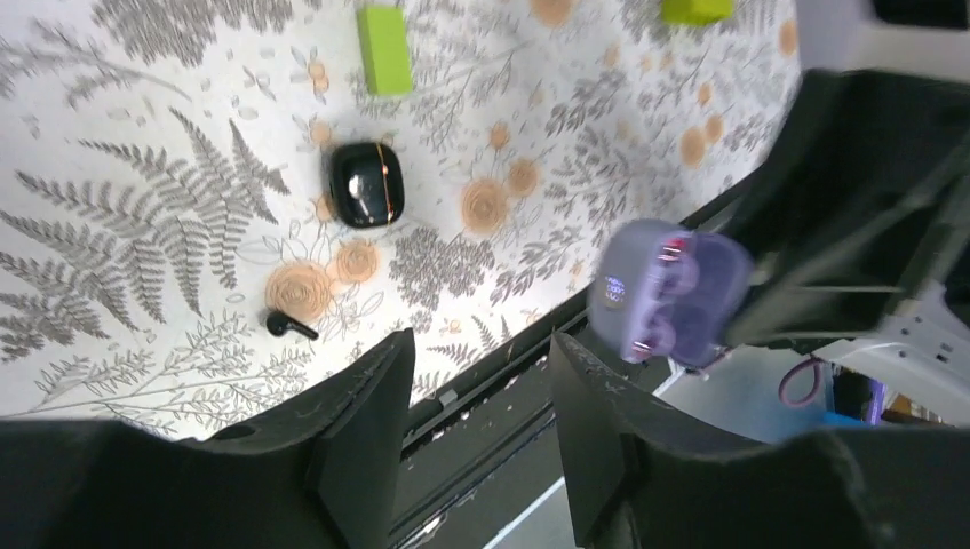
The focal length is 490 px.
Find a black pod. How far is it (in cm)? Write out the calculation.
Pixel: (367, 183)
Endpoints: (358, 142), (373, 228)
Span in pixels = sqrt((373 - 358)^2 + (228 - 142)^2) = 87 px
Physical span ≈ 5.2 cm
Distance from the camera = focal length * physical span / span in pixels = 490 * 5.2 / 87 = 29.3 cm
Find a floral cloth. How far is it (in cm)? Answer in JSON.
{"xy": [138, 229], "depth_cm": 25.4}
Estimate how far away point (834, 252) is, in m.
0.188
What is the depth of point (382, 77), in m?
0.301
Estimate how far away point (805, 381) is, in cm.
72.4
